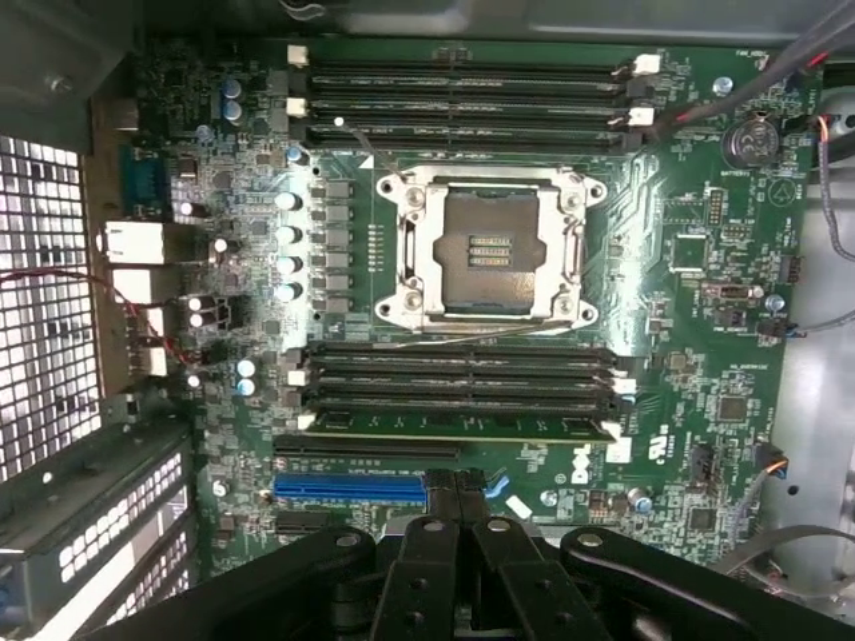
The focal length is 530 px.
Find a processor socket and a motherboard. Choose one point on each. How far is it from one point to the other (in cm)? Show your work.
Processor socket: at (490, 237), depth ≈ 24.3 cm
Motherboard: at (444, 254), depth ≈ 24.4 cm
Difference in the image plane ≈ 2.3 cm
Depth difference = 24.4 − 24.3 = 0.1 cm
Total distance = √(difference in the image plane² + depth difference²) = √(2.3² + 0.1²) = 2.3 cm
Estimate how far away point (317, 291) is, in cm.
25.0
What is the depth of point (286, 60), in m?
0.233
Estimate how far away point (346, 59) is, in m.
0.231
